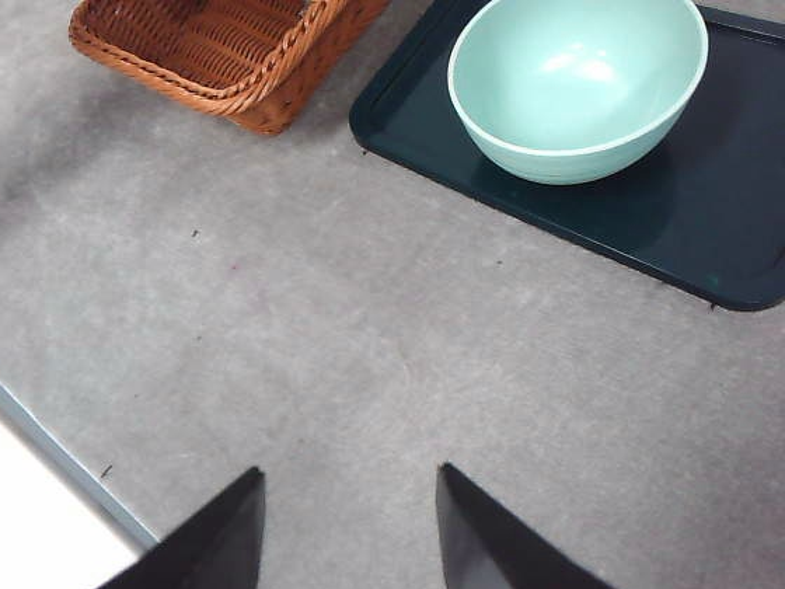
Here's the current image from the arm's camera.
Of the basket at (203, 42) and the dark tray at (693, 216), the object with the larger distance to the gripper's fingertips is the basket.
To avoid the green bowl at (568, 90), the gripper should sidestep left.
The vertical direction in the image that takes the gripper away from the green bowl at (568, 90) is down.
